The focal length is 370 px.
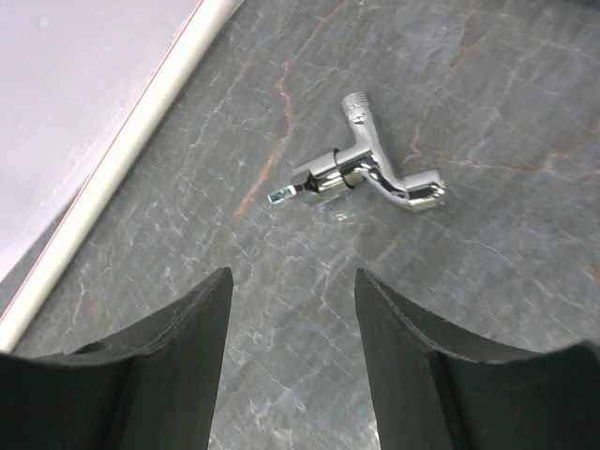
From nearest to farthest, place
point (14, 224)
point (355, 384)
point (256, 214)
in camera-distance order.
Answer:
point (355, 384) → point (256, 214) → point (14, 224)

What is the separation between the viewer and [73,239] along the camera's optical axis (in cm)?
35.8

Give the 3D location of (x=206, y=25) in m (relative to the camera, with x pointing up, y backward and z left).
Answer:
(0.172, -0.312, 0.079)

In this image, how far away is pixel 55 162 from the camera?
388mm

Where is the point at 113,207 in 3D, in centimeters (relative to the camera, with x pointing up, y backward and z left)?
(1.8, -35.8, 18.1)

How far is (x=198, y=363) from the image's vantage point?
3.87 inches

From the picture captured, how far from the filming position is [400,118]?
0.224m

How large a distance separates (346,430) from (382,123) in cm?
18.3

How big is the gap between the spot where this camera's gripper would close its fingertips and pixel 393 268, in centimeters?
8.2

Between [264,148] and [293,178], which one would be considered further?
[264,148]

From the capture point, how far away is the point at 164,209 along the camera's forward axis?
12.58 inches

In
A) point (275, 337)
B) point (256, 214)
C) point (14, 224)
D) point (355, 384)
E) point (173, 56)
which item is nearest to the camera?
point (355, 384)

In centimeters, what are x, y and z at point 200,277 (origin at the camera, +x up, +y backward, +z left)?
(-4.0, -28.3, 7.6)

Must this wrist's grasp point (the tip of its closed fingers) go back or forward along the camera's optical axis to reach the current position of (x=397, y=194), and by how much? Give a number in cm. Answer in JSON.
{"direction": "forward", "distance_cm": 5.1}

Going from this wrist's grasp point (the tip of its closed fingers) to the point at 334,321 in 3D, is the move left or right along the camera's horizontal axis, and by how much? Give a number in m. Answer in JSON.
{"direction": "right", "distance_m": 0.024}

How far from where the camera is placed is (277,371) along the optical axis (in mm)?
234

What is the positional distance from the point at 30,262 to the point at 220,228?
0.294 metres

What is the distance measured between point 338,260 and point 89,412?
0.599 feet

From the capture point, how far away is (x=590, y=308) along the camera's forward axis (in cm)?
16.1

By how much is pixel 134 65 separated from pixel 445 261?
1.088 feet

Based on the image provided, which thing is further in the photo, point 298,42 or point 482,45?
point 298,42

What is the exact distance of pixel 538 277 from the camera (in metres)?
0.173

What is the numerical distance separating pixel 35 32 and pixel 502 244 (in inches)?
14.80

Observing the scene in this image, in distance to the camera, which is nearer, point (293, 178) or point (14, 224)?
point (293, 178)

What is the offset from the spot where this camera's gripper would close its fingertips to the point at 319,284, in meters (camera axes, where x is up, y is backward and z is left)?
(-0.016, -0.082, -0.015)

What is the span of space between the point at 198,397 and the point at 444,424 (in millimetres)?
65

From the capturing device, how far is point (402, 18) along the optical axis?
0.778ft
